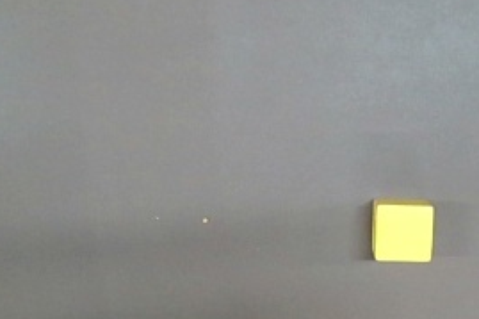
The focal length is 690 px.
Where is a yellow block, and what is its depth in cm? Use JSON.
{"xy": [401, 225], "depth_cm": 60.7}
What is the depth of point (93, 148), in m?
0.642
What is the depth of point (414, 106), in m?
0.631
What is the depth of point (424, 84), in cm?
62.8
